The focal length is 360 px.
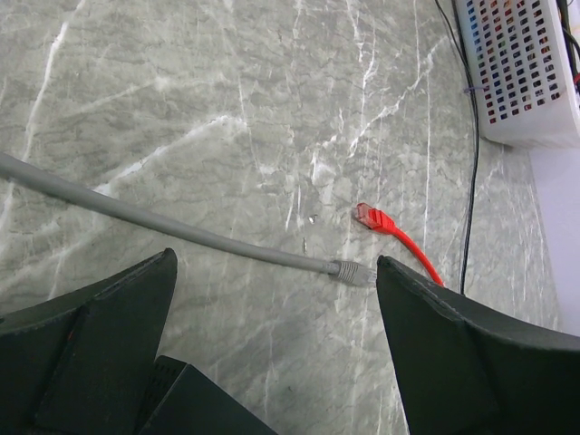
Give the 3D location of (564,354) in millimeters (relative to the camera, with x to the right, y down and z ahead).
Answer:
(38, 18, 48)

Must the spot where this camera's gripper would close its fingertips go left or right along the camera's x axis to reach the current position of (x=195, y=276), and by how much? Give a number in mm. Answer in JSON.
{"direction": "left", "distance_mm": 37}

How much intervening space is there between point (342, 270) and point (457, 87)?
33.8 cm

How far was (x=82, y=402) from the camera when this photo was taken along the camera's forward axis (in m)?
0.08

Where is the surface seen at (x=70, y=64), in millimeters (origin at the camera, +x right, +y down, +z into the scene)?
(-87, -62, 140)

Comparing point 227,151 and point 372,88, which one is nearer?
point 227,151

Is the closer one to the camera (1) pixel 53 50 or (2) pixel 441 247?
(1) pixel 53 50

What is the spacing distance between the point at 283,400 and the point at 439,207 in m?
0.24

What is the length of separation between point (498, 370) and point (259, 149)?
16.3 cm

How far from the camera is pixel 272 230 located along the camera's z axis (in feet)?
0.65

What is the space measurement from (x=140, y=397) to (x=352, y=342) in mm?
144

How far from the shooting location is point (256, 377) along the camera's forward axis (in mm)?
175

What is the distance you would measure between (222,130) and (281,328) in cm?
11.0

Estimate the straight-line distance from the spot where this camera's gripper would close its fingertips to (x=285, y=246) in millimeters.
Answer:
53

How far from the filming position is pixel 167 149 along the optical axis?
0.16m

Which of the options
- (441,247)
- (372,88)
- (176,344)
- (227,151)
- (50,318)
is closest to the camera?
(50,318)

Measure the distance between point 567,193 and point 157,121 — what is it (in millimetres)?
707

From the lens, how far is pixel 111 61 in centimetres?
15.2

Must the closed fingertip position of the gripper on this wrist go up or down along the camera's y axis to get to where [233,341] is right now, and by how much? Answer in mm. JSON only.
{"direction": "down", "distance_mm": 41}

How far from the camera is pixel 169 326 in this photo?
0.494ft

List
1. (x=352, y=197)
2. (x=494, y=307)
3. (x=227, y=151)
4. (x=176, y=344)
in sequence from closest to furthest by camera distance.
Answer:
1. (x=176, y=344)
2. (x=227, y=151)
3. (x=352, y=197)
4. (x=494, y=307)

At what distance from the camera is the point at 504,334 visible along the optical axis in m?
0.07

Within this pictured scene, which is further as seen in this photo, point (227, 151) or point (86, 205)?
point (227, 151)

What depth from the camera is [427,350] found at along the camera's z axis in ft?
0.31

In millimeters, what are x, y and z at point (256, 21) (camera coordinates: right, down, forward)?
(-19, -122, 216)

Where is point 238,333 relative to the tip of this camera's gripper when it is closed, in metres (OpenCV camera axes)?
(-0.019, 0.038, 0.024)

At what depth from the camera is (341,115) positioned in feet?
0.85
